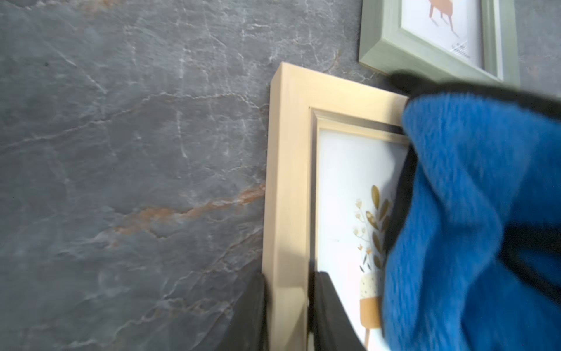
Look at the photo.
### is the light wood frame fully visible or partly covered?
It's partly covered by the blue fabric on its right side.

### Depth-wise, which is further back, point (252, 36) or point (88, 292)?
point (252, 36)

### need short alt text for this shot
A gripper at the edge of a light wood picture frame, with blue fuzzy cloth over part of it, on a dark grey veined surface.

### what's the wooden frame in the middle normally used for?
It's normally used to hold and display a picture or print.

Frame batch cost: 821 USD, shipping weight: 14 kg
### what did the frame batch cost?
The frame batch cost 821 USD.

